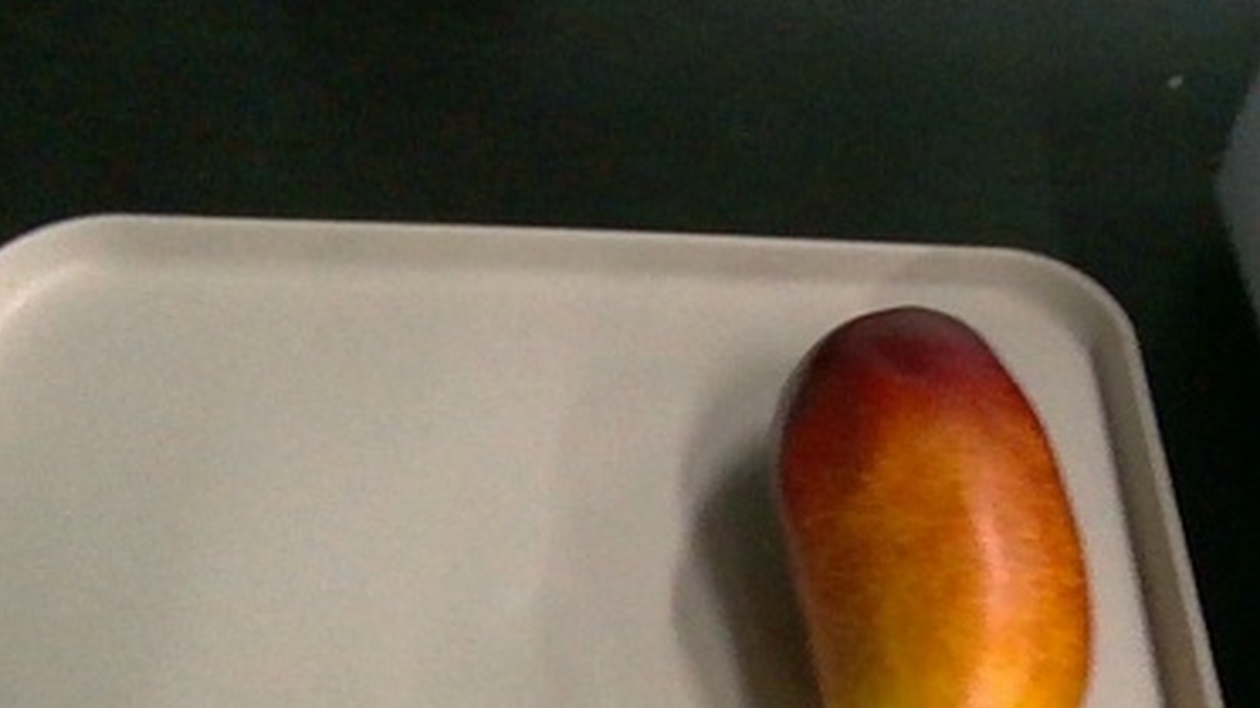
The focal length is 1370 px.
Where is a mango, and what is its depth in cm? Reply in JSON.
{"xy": [922, 499], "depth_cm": 26.2}
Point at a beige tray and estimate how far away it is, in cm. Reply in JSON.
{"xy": [228, 516], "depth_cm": 31.8}
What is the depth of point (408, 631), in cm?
30.0
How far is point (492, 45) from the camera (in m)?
0.442
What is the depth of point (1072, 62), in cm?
45.5
